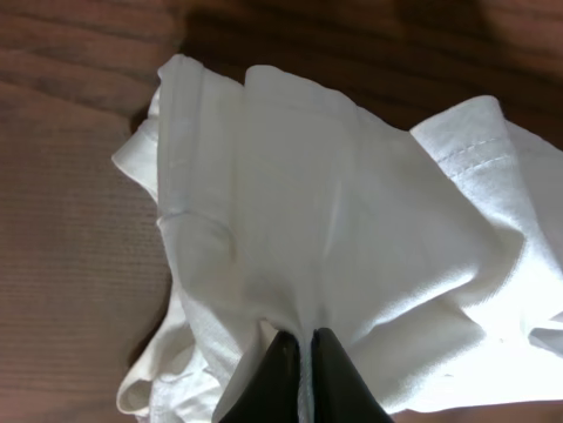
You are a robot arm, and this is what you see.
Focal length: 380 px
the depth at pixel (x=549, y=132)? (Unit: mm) 188 mm
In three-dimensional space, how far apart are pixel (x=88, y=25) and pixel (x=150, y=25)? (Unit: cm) 2.5 cm
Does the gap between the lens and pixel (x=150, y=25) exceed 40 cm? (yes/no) no
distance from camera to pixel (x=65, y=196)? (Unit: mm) 193 mm
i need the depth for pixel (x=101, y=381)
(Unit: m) 0.252 m
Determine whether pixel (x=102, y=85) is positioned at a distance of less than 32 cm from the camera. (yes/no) yes
